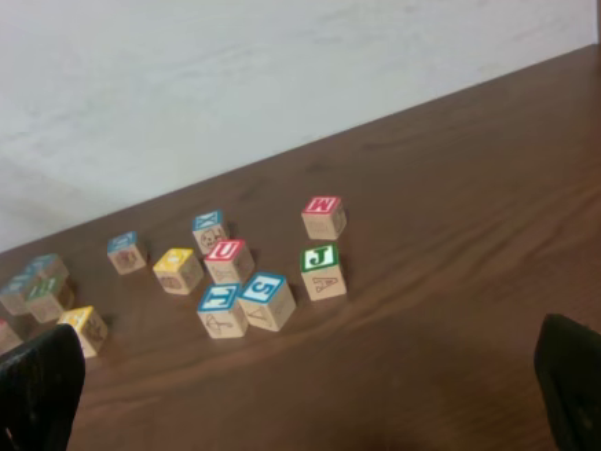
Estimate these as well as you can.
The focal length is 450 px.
If the cube near (322,267) stays perfectly still, does the gripper have to move to the right to line up with it? -> yes
Sideways direction to move the gripper toward the block near (267,300)? -> left
